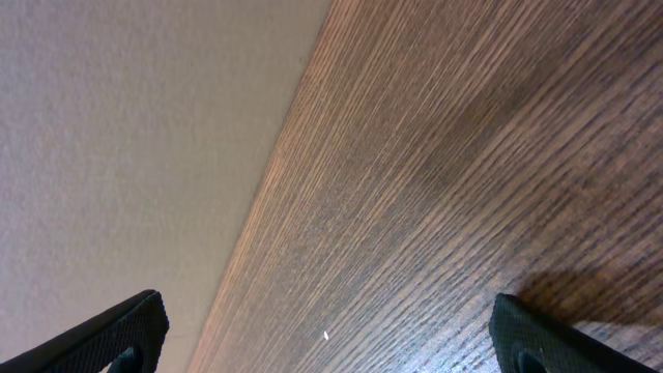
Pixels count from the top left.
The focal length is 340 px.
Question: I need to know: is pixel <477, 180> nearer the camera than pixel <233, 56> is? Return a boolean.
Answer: True

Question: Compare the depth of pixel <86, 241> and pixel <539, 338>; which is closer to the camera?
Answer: Pixel <539, 338>

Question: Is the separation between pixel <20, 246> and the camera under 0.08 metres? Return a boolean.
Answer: False

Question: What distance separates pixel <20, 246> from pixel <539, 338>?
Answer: Approx. 0.225 metres

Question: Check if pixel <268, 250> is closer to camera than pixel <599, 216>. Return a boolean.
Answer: False

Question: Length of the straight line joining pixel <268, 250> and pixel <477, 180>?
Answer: Approx. 0.139 metres

